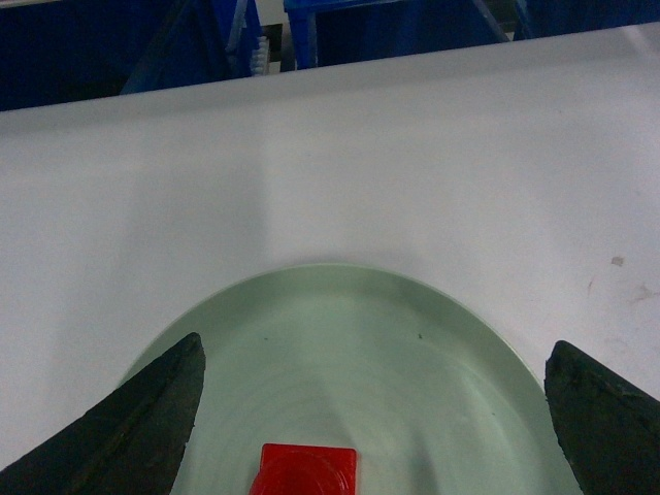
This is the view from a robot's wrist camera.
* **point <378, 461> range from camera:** 15.8 centimetres.
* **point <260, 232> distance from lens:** 22.0 centimetres.
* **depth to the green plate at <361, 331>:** 18.3 centimetres.
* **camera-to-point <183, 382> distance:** 8.6 centimetres.
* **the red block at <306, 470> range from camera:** 12.1 centimetres.
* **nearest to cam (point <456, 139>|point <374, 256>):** Point <374, 256>.
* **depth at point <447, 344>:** 17.5 centimetres.
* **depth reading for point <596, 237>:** 20.2 centimetres.
